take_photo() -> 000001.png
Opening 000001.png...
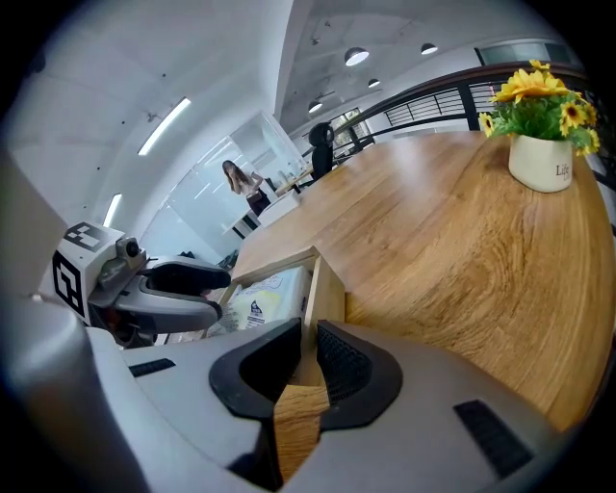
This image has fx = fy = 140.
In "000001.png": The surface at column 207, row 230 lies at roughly 3108 mm from the camera.
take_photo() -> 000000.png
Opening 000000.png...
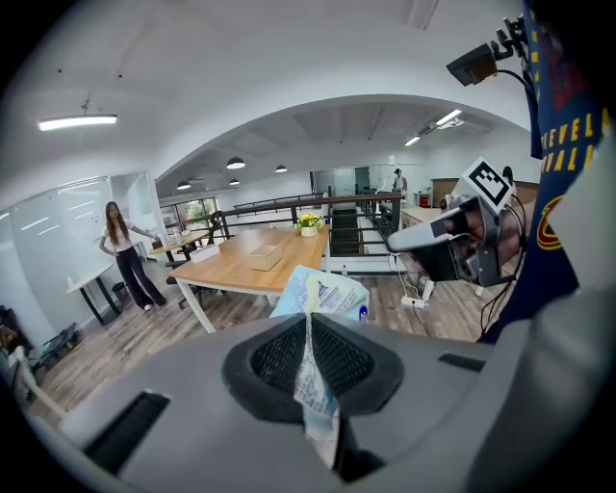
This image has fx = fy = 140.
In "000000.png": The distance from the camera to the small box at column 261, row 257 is 668 mm.
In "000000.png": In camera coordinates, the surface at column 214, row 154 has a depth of 4316 mm.
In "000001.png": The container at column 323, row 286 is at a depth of 134 mm.
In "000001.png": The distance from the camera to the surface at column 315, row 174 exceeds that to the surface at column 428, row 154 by 720 mm.
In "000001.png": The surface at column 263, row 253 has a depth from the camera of 464 mm.
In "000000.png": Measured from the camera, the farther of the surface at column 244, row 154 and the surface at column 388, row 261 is the surface at column 244, row 154.
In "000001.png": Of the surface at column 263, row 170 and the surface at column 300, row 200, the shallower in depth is the surface at column 300, row 200.
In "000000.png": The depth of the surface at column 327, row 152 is 5673 mm.
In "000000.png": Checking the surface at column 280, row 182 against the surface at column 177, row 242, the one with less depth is the surface at column 177, row 242.
